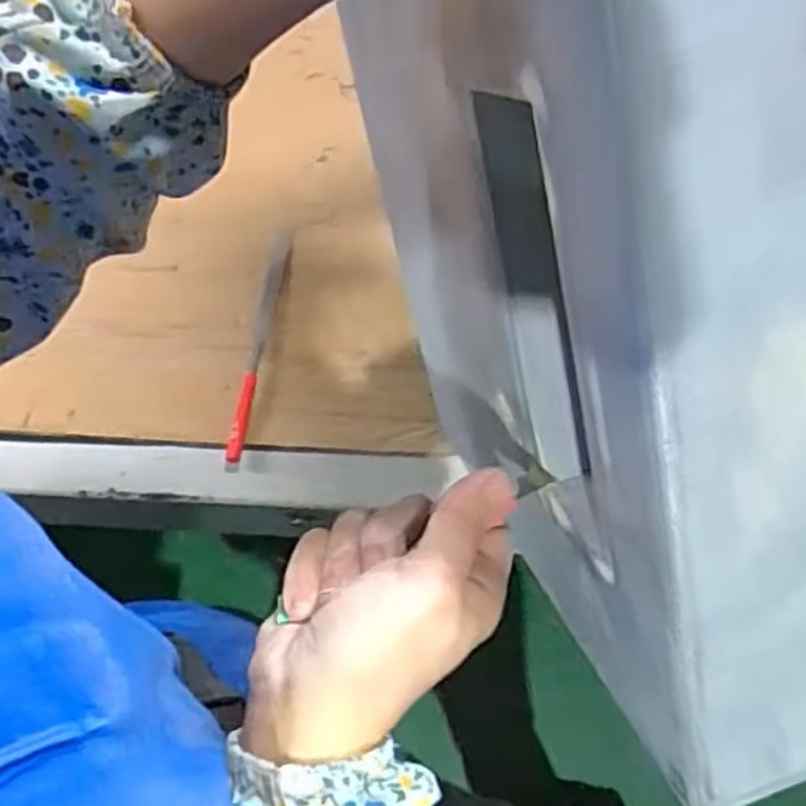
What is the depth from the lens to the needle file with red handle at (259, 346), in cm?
54.5
